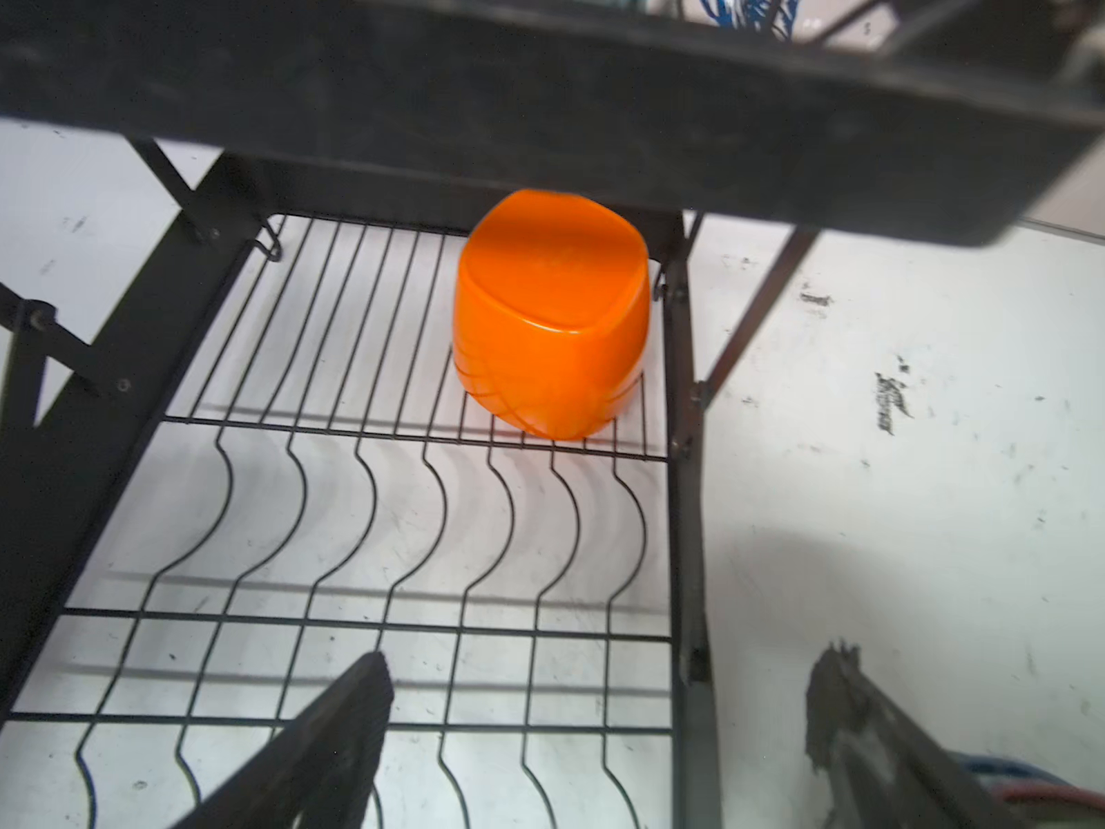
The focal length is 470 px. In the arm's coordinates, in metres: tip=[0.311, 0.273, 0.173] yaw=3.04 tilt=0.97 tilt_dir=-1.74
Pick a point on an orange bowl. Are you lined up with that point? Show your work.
Orange bowl: at (553, 315)
Where the gripper would land if lowered vertically: (566, 678)
Error right in the picture ≈ -0.014 m
Error up in the picture ≈ 0.135 m
Picture right, in the arm's axes = (cos(yaw), sin(yaw)) = (cos(3.04), sin(3.04)) = (-0.995, 0.101)
Picture up, in the arm's axes = (-sin(yaw), cos(yaw)) = (-0.101, -0.995)
Move = error right × picture right + error up × picture up = -0.014 × (-0.995, 0.101) + 0.135 × (-0.101, -0.995) = (0.000, -0.136) m
Goal = tip + move = (0.311, 0.273) + (0.000, -0.136) = (0.311, 0.137) m
Distance to move = √(0.000² + (-0.136)²) = 0.136 m
Lined up (within 0.02 m)? 0.136 ≥ 0.02, so no
